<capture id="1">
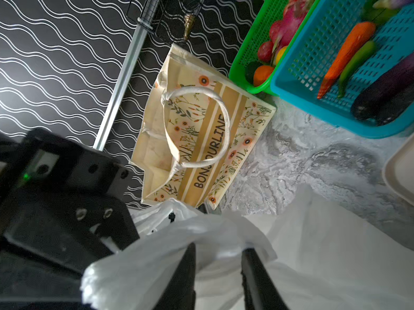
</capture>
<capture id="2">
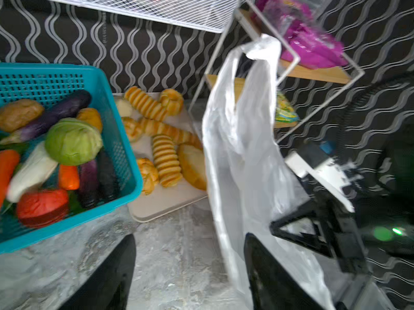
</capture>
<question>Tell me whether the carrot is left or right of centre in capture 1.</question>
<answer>right</answer>
